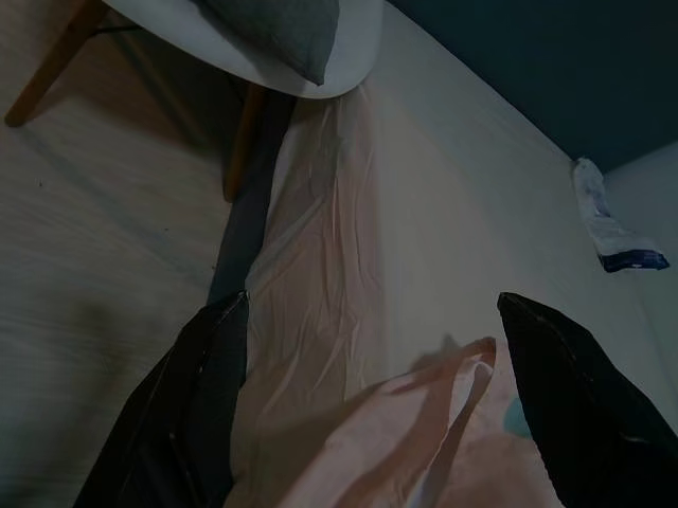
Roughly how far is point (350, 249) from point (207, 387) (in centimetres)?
40.3

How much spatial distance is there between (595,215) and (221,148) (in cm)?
91.6

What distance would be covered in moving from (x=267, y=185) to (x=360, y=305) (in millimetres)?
384

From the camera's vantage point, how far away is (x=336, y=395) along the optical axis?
1.321ft

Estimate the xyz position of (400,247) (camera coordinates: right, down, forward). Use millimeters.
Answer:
(59, 1, 492)

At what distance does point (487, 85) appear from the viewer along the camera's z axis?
3.198ft

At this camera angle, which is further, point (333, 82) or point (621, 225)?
point (621, 225)

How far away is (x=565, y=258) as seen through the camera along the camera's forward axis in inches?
32.93

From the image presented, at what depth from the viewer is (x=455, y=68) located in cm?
89.0

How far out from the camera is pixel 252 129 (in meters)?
0.845

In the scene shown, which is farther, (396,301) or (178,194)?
(178,194)

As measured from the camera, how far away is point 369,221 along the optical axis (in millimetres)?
494

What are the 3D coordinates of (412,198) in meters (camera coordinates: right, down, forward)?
(0.082, -0.063, 0.555)

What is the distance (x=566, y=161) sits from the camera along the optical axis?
114.1 centimetres

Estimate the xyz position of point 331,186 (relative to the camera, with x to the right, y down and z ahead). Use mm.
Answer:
(-24, -78, 554)

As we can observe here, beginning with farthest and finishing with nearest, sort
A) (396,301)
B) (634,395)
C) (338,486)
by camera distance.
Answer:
1. (396,301)
2. (338,486)
3. (634,395)

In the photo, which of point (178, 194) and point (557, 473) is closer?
point (557, 473)

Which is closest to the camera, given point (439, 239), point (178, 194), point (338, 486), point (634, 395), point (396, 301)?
point (634, 395)

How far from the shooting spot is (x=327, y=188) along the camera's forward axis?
55.6 cm

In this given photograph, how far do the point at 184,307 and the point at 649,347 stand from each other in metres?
0.992

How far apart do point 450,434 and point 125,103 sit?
85.3cm

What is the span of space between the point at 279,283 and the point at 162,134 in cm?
51.5

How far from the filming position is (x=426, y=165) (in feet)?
2.030
